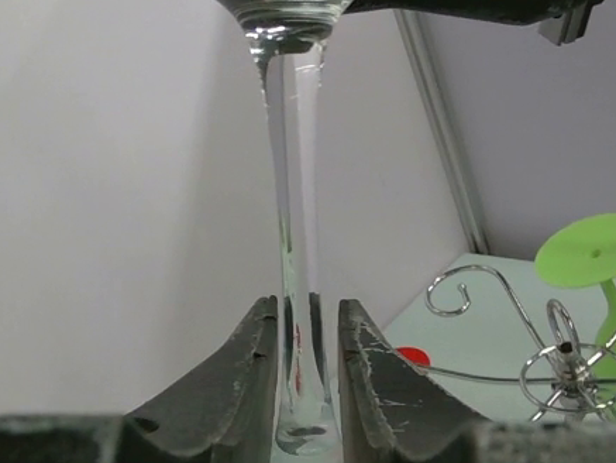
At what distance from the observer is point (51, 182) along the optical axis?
66.0cm

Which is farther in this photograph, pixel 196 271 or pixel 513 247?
pixel 513 247

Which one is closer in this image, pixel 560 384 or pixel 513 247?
pixel 560 384

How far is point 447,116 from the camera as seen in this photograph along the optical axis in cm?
102.5

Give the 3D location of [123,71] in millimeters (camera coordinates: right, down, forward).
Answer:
(-212, -184, 699)

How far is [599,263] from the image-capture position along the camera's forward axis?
0.38m

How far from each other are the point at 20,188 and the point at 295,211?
1.995 ft

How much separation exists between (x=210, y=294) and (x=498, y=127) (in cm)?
52.9

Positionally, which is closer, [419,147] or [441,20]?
[441,20]

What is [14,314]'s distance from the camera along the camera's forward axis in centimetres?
64.9

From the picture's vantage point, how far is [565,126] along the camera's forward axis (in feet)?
2.89

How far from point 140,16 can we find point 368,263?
49.6cm

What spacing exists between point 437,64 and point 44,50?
1.998ft

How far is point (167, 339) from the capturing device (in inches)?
30.06

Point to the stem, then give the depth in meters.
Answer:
(296,179), 0.112 meters

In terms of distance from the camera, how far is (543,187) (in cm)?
96.5

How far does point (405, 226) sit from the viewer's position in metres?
1.02

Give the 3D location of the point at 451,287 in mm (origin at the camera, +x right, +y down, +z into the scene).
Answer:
(246, 95, 1031)
